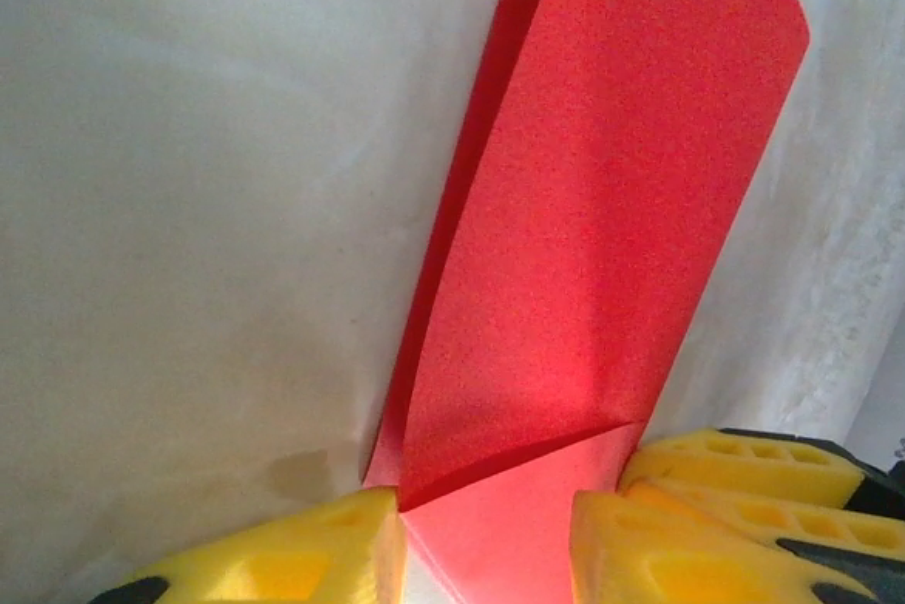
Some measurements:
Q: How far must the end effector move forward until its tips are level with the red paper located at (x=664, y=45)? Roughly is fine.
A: 4 centimetres.
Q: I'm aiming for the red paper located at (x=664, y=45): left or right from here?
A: Right.
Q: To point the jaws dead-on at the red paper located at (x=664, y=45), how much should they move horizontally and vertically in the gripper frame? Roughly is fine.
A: Right: 3 centimetres, up: 7 centimetres.
